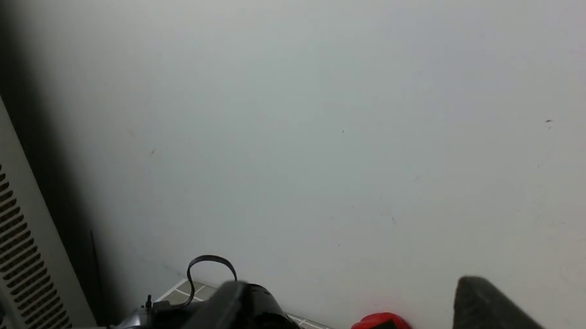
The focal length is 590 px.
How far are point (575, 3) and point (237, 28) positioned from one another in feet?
1.276

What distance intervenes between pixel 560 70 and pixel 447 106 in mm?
116

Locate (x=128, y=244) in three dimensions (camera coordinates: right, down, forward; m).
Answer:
(-0.329, 0.160, 1.195)

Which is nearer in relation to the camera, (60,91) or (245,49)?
(245,49)

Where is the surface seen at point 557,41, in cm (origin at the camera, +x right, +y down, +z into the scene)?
(22.9, -10.6, 50.3)

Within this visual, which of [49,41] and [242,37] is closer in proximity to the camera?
[242,37]

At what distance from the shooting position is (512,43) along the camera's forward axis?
0.527m

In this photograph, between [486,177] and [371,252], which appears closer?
[486,177]

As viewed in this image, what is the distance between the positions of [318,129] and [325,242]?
0.180 meters

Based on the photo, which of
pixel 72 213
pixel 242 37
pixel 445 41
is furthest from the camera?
pixel 72 213

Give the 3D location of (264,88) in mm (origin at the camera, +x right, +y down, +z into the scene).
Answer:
(-36, -96, 744)

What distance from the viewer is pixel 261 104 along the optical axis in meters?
0.761

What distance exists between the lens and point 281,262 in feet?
2.971

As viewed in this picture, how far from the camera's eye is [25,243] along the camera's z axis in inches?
42.72

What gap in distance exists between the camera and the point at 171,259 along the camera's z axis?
1124mm

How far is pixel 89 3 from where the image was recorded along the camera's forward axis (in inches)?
34.66

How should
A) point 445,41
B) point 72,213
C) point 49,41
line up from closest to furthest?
1. point 445,41
2. point 49,41
3. point 72,213

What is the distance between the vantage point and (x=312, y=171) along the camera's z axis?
2.507 feet

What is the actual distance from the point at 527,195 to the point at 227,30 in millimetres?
403

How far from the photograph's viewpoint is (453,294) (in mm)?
718

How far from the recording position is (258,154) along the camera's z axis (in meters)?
0.812

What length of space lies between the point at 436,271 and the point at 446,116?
0.215 metres

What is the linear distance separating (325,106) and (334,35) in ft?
0.299
